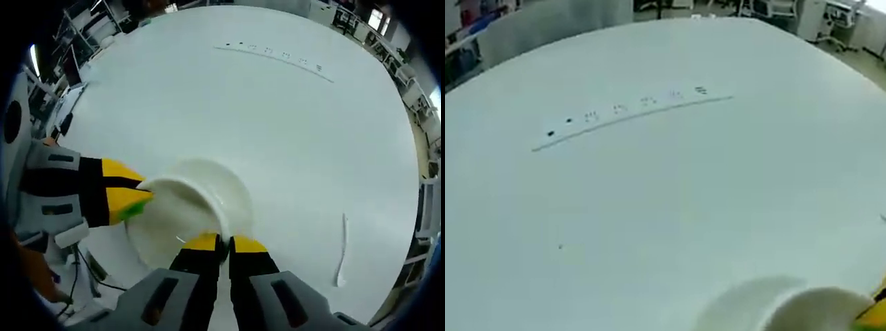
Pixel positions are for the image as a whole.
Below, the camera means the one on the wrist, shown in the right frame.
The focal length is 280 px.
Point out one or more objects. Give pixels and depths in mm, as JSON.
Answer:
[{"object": "white table", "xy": [620, 236], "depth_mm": 240}, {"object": "white cup", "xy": [808, 326], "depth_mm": 107}]

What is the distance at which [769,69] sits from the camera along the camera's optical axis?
517 mm

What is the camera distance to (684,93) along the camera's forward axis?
42.5 cm

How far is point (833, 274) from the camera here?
19.6 centimetres

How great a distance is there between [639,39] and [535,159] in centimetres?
46.6

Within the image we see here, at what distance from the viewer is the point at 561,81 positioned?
50.7 cm

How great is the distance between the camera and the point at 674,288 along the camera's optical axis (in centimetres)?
20.1

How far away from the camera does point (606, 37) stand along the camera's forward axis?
2.332ft

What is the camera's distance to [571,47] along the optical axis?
684 mm

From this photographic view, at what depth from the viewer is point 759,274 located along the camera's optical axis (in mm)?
202

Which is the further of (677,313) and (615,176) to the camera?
(615,176)

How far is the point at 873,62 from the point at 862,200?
466.3 centimetres

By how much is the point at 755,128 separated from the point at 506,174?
1.066 feet

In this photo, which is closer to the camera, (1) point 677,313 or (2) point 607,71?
(1) point 677,313

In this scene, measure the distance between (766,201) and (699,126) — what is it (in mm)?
140

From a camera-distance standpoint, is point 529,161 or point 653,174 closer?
point 653,174

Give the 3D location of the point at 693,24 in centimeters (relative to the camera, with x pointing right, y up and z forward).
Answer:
(5.5, 43.8, 78.2)

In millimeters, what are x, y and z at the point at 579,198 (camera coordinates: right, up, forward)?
(-89, -28, 278)
